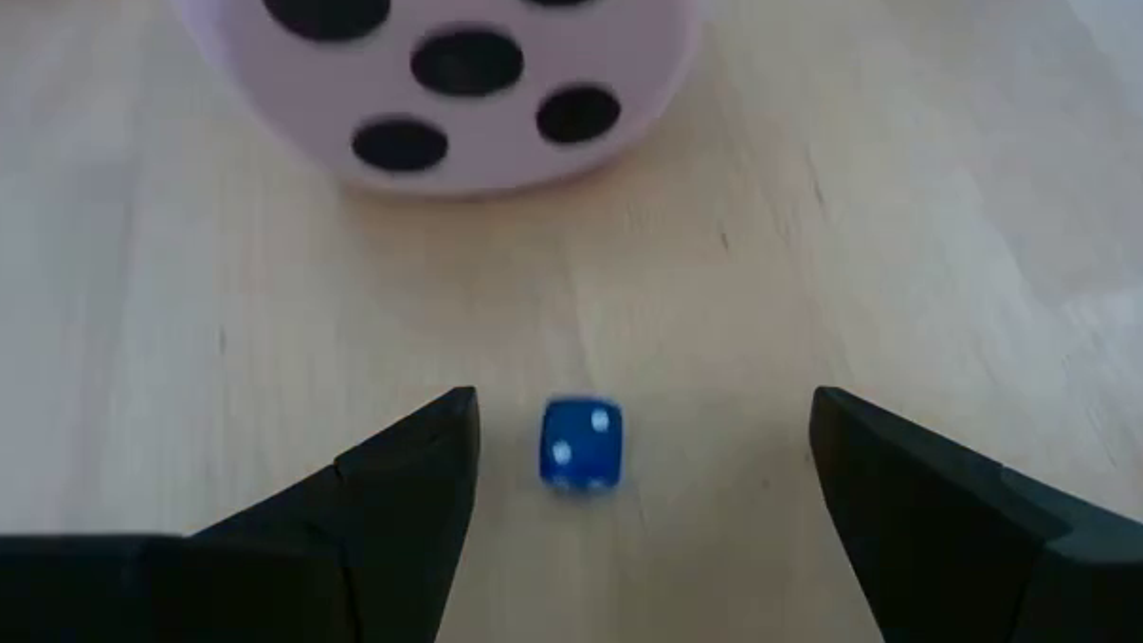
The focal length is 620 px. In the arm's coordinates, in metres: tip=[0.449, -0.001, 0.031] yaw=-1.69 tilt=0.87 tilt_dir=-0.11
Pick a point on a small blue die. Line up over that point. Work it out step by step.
Small blue die: at (582, 418)
Going straight down, the gripper lands at: (635, 434)
Offset right in the picture ≈ -0.010 m
Offset up in the picture ≈ 0.000 m
Picture right, in the arm's axes = (cos(yaw), sin(yaw)) = (cos(-1.69), sin(-1.69)) = (-0.119, -0.993)
Picture up, in the arm's axes = (-sin(yaw), cos(yaw)) = (0.993, -0.119)
Move = offset right × picture right + offset up × picture up = -0.010 × (-0.119, -0.993) + 0.000 × (0.993, -0.119) = (0.001, 0.010) m
Target = tip + move = (0.449, -0.001) + (0.001, 0.010) = (0.450, 0.009) m
Distance to move = √(0.001² + 0.010²) = 0.010 m
Lined up already (within 0.02 m)? 0.010 < 0.02, so yes
